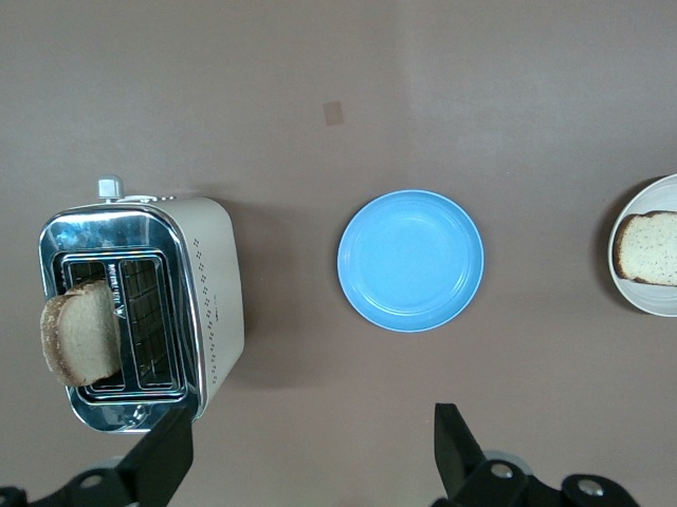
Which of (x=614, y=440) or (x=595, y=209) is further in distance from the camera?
(x=614, y=440)

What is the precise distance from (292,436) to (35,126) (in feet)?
1.910

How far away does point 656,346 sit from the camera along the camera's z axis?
598 mm

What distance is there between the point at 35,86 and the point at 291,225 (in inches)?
15.40

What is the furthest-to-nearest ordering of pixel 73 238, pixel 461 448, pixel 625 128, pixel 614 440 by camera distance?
pixel 614 440, pixel 625 128, pixel 73 238, pixel 461 448

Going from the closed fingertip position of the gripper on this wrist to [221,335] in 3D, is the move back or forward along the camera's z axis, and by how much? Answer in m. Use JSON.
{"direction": "forward", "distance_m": 0.324}

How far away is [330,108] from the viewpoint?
54.6 cm

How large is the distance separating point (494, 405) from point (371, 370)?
0.196 meters

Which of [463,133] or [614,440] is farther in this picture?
[614,440]

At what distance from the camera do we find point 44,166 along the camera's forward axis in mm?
569

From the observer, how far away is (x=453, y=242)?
56.5 cm

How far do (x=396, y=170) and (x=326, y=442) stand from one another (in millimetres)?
428

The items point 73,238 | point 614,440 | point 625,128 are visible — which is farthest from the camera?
point 614,440

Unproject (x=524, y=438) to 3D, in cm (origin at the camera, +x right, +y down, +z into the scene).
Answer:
(28.3, 28.1, 63.1)

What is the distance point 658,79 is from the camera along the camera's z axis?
0.529 m

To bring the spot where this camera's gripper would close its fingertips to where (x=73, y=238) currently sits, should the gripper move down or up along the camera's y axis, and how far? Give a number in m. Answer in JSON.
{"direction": "up", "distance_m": 0.082}

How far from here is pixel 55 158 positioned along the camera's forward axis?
56.6 centimetres

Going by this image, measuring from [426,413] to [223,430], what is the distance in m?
0.318

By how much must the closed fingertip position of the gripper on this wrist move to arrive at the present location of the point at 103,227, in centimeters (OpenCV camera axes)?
(-22.2, -9.2, 23.2)

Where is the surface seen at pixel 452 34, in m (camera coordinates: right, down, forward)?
(0.142, -0.289, 0.525)

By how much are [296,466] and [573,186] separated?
589 millimetres

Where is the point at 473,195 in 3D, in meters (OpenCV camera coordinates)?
(0.181, -0.086, 0.564)

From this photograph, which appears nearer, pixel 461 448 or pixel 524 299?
pixel 461 448

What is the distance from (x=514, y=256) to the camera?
57.8 cm

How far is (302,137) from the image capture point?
554 mm

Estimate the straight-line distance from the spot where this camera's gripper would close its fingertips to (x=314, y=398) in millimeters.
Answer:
489

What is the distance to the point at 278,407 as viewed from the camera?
631mm
